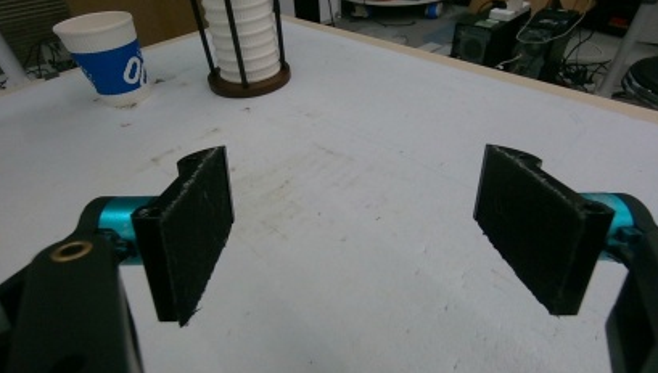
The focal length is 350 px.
What's the camera depth reading for the loose cup near 106,60? I need it in mm. Digits only.
386
What's the camera depth reading for the surface at 145,129? I need it in mm. Digits only.
380
What's the camera depth reading for the surface at 356,341? I need it in mm. Digits only.
192
What's the camera depth reading for the surface at 316,195? I need it in mm. Digits only.
284
What's the camera depth reading for the surface at 39,208? I need it in mm. Digits only.
291
What's the camera depth reading for the surface at 291,328? I need it in mm. Digits only.
199
I wonder if the surface at 428,110 is further away from the camera than the surface at 568,323. Reply YES or NO.
YES
distance the surface at 39,208 and the loose cup near 106,60
I need it in mm. Digits only.
186
